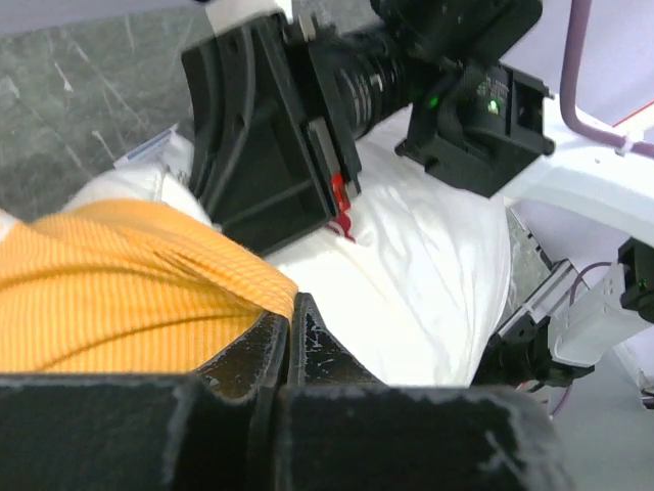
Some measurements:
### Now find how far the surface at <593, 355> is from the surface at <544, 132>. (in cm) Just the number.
40.3

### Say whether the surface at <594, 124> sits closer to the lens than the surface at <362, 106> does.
No

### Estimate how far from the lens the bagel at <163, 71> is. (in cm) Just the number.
No bagel in view

